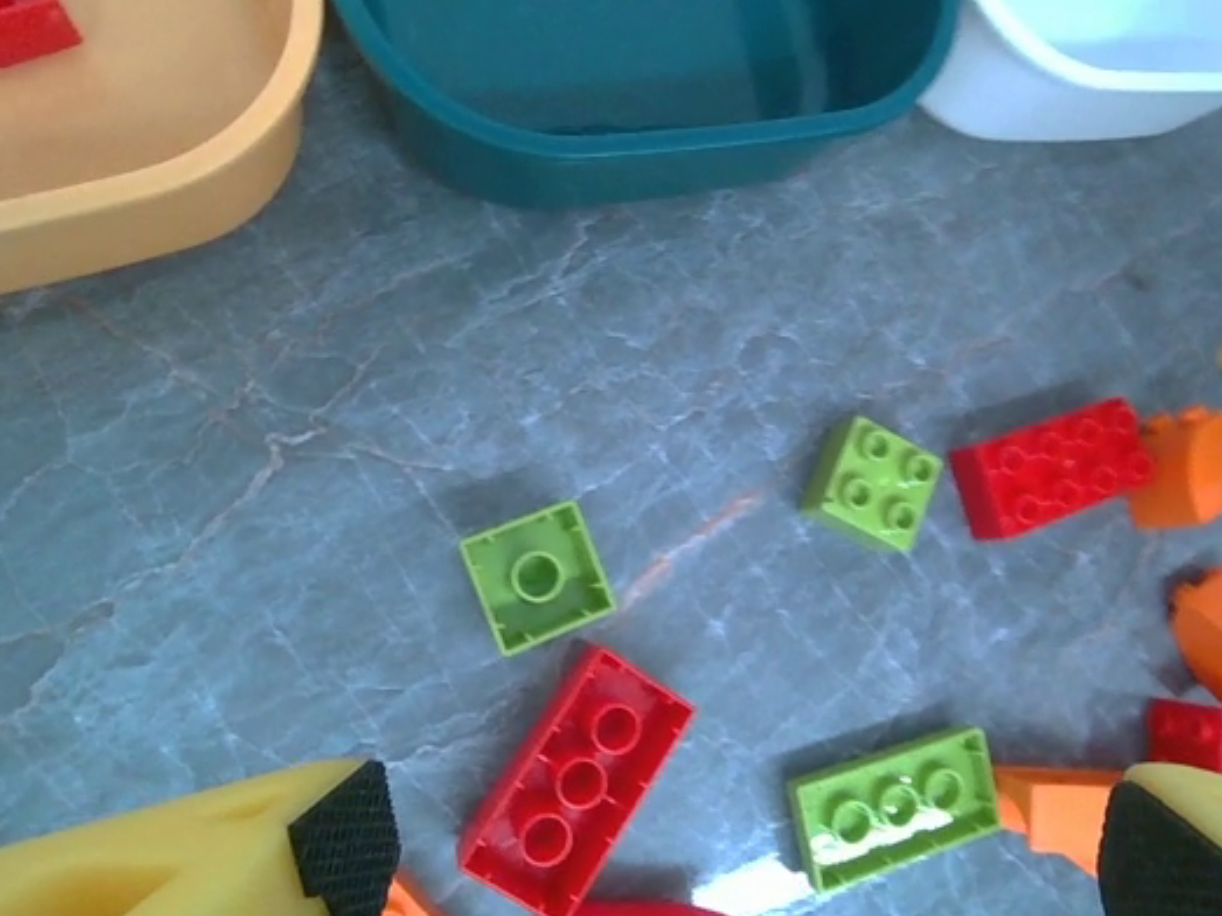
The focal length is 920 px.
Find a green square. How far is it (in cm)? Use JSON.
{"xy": [538, 573], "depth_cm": 24.1}
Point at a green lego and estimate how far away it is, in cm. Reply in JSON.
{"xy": [917, 800], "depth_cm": 27.6}
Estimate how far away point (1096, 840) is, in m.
0.273
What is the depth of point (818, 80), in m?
0.301
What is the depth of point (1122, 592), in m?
0.325
